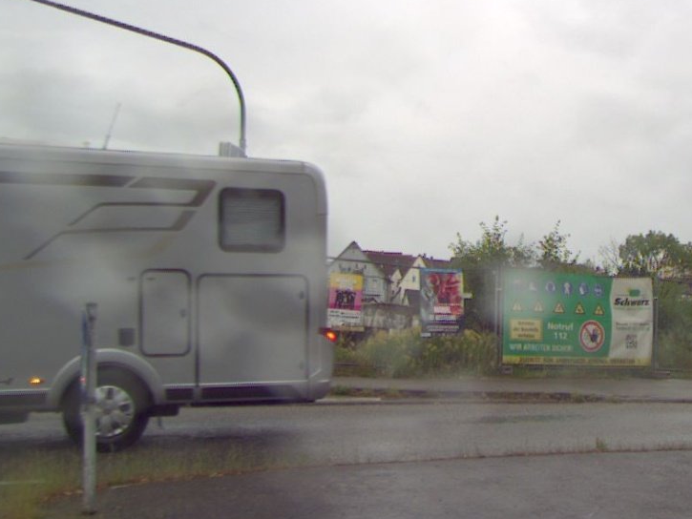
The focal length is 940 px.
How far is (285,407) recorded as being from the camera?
9218 millimetres

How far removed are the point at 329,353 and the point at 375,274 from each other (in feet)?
2.83

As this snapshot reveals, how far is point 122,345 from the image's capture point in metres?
8.80

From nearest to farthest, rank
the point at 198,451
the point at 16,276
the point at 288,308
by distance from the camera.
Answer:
the point at 198,451 < the point at 16,276 < the point at 288,308

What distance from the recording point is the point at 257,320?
9109 millimetres

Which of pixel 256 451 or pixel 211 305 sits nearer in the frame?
pixel 256 451

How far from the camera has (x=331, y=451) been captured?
24.5 ft

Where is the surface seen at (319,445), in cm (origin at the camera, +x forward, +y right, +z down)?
(743, -19, 140)

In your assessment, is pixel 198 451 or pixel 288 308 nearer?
pixel 198 451

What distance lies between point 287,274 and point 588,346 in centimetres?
1026

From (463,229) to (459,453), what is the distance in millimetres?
13687

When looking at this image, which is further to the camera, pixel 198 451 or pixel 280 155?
pixel 280 155

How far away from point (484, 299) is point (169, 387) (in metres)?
11.1

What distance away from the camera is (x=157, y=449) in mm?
7269

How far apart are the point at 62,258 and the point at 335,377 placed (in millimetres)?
2634

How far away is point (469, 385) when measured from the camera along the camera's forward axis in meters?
13.0

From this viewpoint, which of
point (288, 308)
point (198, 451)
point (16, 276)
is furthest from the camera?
point (288, 308)

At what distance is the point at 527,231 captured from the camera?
19.4 metres

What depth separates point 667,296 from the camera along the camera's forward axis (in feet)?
76.3

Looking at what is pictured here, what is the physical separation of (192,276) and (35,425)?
5.99 ft

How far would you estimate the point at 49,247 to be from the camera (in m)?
8.66

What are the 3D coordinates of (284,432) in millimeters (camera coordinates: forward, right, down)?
(9058, -555, 1584)

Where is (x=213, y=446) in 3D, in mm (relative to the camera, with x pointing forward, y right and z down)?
(8667, -1165, 1626)
